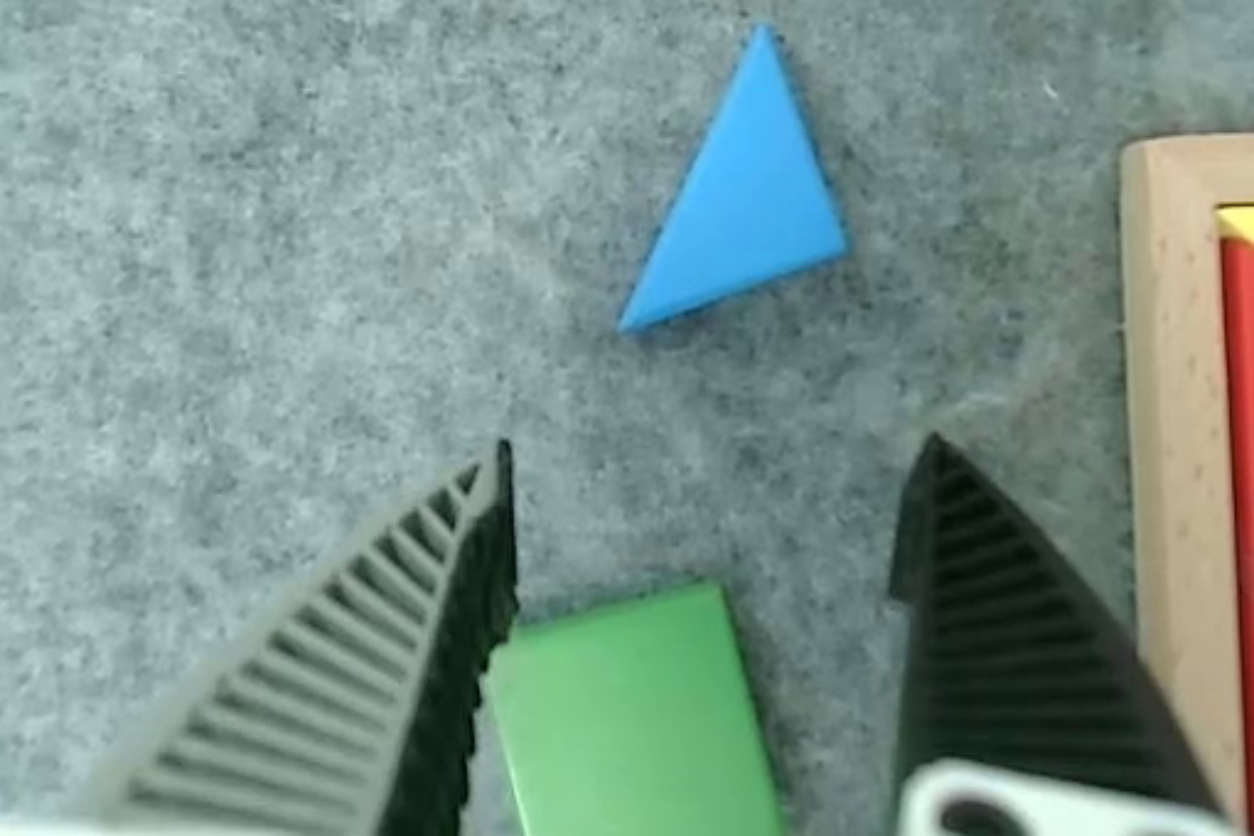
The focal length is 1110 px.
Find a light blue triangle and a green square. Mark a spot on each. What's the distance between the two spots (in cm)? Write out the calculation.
Light blue triangle: pixel (738, 205), depth ≈ 15.3 cm
Green square: pixel (630, 731), depth ≈ 15.3 cm
Offset in the image plane ≈ 7.4 cm
Depth offset = 15.3 − 15.3 = 0.0 cm
Straight-line distance = √(offset in the image plane² + depth offset²) = √(7.4² + 0.0²) = 7.4 cm
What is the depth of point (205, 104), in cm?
16.2
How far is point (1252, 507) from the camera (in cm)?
15.1
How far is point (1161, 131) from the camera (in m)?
0.163
